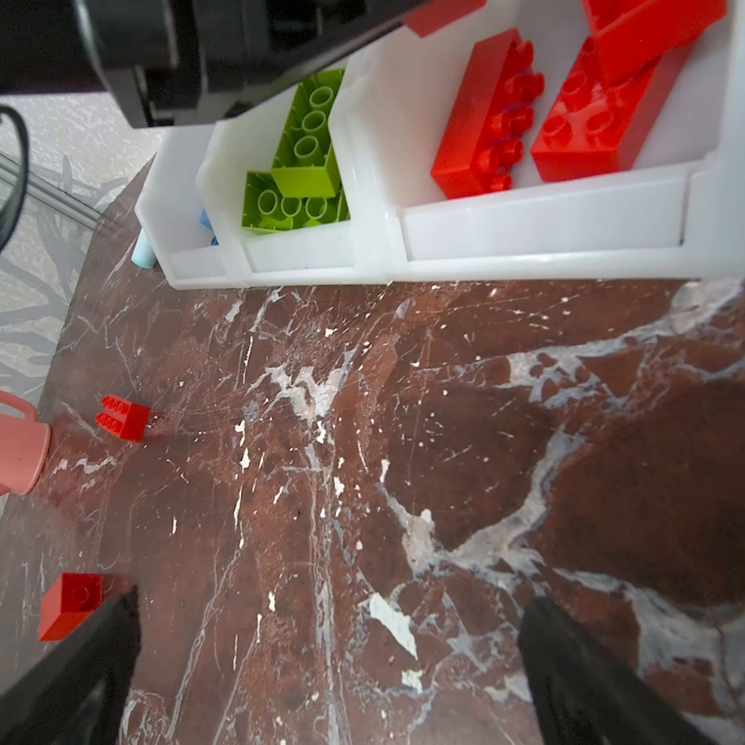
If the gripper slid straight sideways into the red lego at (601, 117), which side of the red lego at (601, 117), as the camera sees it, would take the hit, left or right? Left.
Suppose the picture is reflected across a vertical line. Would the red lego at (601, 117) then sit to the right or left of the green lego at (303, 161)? Left.
